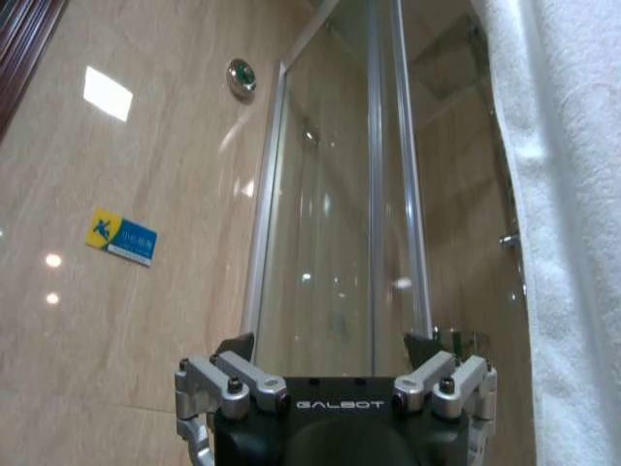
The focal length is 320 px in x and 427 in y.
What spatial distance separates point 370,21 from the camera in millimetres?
718

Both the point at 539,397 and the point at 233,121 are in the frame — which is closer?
the point at 539,397

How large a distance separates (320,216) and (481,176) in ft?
2.847

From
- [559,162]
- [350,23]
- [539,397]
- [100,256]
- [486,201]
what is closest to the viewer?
[539,397]

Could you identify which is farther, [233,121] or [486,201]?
[486,201]

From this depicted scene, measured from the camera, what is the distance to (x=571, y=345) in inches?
12.38

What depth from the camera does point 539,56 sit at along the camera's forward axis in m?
0.414

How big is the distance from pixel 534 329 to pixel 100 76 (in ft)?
2.815

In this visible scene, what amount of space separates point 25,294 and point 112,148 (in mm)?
263

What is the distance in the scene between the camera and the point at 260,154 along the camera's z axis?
3.028 feet

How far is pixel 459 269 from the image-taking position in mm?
1239

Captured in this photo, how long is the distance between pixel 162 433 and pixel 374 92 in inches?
25.48

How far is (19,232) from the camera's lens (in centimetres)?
54.2

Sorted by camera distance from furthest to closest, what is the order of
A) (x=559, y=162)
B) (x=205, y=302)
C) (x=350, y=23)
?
(x=350, y=23) > (x=205, y=302) > (x=559, y=162)

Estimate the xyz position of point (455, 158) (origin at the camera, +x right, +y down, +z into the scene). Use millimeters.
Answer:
(618, -263, 1362)

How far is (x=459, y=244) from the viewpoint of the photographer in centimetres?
126.9

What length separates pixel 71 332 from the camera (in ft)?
1.810

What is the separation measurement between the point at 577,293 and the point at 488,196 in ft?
3.301

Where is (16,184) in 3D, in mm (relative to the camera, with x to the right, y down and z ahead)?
(-521, -73, 555)

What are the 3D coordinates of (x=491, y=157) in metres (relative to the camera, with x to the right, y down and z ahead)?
(0.719, -0.248, 1.264)

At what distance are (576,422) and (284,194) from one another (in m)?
0.700

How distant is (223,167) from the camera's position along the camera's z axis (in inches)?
32.70

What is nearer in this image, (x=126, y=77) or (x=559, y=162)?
(x=559, y=162)
